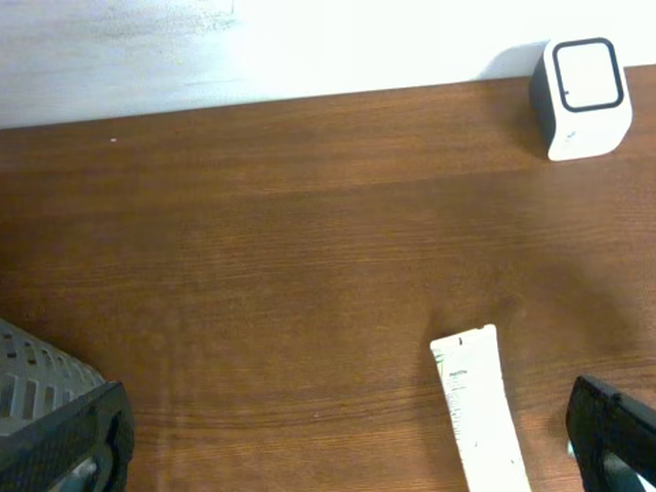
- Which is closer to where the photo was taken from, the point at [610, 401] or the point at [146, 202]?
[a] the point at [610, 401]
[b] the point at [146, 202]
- a
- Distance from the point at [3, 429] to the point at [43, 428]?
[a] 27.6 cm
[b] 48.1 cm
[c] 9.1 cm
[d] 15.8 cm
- a
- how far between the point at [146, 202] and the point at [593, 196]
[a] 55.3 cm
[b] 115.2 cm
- a
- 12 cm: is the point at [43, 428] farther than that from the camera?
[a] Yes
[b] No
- b
